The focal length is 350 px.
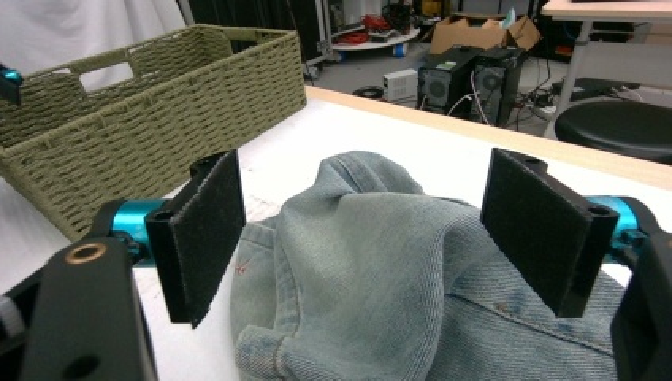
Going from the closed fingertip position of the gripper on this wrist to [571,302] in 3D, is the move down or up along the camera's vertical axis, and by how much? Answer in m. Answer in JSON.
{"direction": "down", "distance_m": 0.019}

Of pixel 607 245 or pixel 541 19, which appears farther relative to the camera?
pixel 541 19

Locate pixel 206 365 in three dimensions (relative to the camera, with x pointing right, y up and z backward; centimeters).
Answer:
(-9.2, -12.5, -24.4)

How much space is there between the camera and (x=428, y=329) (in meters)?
0.12

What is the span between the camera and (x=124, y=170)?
0.36 meters

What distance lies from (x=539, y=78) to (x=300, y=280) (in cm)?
249.8

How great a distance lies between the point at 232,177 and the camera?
0.338 ft

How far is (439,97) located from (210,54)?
1.25m

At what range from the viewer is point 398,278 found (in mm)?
141

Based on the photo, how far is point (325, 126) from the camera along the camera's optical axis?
0.52m

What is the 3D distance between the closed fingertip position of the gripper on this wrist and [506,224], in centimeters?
4.3

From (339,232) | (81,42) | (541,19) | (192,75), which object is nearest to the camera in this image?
(339,232)

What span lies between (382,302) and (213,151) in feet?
1.22

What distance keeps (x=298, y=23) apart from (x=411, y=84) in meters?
1.01

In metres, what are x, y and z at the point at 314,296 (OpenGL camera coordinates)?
(-0.012, -0.060, -0.196)

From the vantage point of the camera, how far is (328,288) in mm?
189

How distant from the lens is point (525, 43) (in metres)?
2.25

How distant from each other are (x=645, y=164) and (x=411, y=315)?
1.345ft

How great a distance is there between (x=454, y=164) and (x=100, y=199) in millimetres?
386

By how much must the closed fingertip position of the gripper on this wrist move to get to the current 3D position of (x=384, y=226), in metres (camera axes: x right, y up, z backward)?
(0.015, -0.011, -0.055)

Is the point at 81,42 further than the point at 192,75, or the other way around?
the point at 81,42

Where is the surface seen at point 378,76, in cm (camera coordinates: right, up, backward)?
(31.4, 83.8, -255.7)

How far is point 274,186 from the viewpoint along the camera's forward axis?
409 mm

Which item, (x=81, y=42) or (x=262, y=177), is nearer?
(x=262, y=177)

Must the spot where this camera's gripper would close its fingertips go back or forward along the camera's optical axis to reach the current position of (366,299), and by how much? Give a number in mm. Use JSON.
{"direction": "forward", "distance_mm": 46}

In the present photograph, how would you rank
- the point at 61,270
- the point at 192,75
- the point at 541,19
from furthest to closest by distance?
1. the point at 541,19
2. the point at 192,75
3. the point at 61,270

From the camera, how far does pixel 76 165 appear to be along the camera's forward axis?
0.32 m
